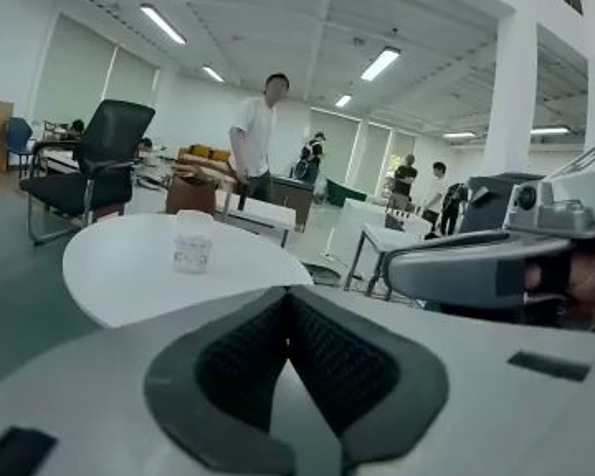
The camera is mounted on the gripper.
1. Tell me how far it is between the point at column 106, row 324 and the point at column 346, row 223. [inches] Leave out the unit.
160.3
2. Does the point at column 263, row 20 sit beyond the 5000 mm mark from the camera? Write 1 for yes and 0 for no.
0
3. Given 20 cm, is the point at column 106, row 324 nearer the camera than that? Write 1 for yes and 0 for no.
0
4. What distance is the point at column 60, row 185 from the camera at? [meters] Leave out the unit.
1.031
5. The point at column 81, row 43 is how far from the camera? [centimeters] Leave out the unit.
245.1
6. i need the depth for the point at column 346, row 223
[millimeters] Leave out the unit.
4200
